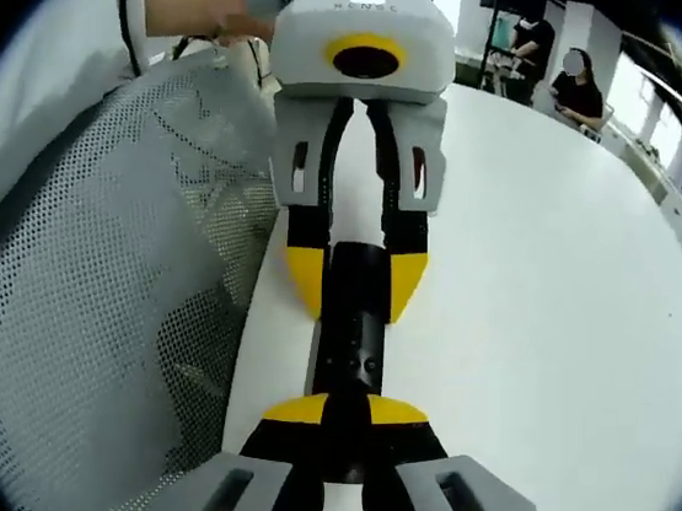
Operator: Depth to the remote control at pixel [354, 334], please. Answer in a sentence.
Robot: It's 14.9 centimetres away.
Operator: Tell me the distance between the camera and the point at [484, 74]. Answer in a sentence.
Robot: The depth is 133.3 centimetres.
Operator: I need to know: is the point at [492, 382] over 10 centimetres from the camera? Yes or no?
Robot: yes
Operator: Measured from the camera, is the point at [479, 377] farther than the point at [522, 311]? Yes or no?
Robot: no
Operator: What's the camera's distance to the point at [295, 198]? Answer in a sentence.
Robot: The point at [295, 198] sits about 14.4 centimetres away.
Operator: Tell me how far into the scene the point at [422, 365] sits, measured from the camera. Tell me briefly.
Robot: Maybe 14.9 centimetres.
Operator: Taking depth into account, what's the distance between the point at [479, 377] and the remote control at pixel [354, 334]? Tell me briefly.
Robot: Just about 9.1 centimetres.
